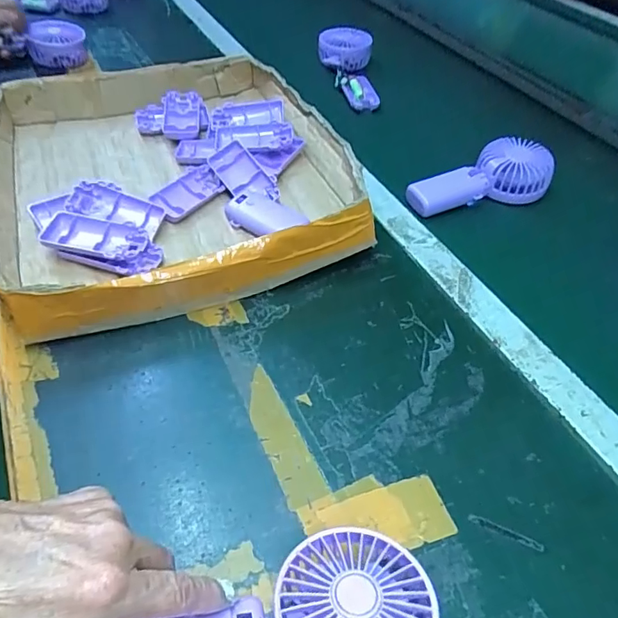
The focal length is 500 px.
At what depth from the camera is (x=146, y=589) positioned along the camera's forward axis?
0.22 meters

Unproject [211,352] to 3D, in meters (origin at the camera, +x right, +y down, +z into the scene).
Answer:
(-0.086, 0.038, 0.434)

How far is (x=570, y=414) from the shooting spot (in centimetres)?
40.8

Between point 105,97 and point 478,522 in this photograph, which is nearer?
point 478,522

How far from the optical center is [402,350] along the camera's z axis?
1.466 feet

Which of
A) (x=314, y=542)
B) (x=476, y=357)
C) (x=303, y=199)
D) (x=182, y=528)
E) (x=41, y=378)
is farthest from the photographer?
(x=303, y=199)

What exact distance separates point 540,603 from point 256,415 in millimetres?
227

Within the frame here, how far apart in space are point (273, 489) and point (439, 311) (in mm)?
234

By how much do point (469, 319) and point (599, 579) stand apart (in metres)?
0.23

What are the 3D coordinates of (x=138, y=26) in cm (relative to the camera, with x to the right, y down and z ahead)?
(-35.6, -58.9, 103.6)

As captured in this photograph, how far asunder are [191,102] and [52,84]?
176mm

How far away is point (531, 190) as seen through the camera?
606 mm

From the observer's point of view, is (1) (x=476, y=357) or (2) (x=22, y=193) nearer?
(1) (x=476, y=357)

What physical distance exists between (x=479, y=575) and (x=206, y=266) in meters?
0.30

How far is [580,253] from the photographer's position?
70.3cm

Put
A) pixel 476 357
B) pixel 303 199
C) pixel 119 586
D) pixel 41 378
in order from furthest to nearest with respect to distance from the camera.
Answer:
pixel 303 199 > pixel 476 357 > pixel 41 378 > pixel 119 586

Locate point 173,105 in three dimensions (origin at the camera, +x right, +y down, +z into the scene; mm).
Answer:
(-185, -278, 679)

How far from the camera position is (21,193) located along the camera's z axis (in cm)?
57.9

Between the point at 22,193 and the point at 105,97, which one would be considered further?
the point at 105,97

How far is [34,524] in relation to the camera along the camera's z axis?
0.22 metres

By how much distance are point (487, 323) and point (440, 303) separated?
0.05 meters

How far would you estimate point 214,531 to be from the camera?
0.33 metres

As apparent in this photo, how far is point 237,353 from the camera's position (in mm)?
436
